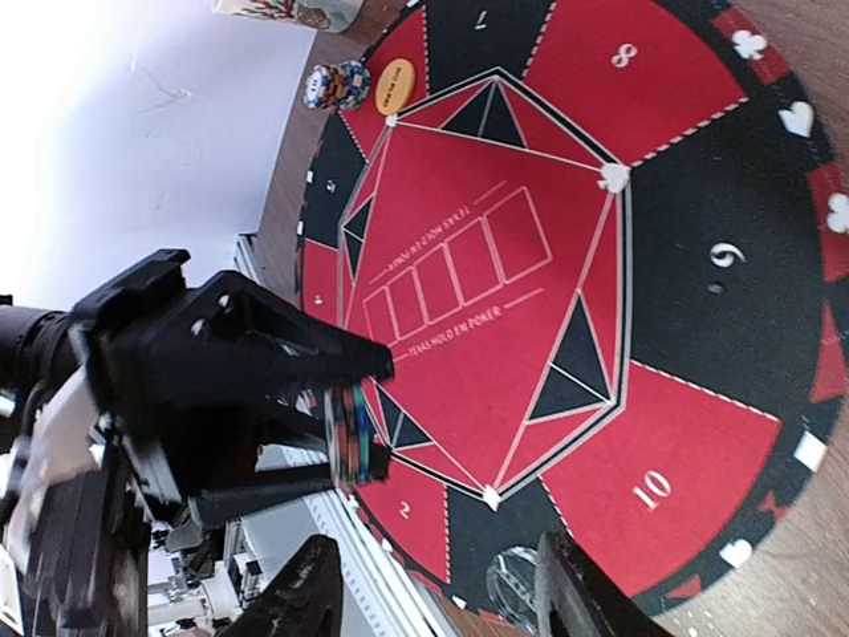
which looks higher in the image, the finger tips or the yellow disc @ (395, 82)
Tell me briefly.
In the image, the yellow disc @ (395, 82) appears higher than the finger tips.
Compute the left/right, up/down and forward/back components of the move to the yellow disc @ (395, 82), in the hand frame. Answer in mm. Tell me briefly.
29 mm left, 127 mm up and 309 mm forward, gripper frame.
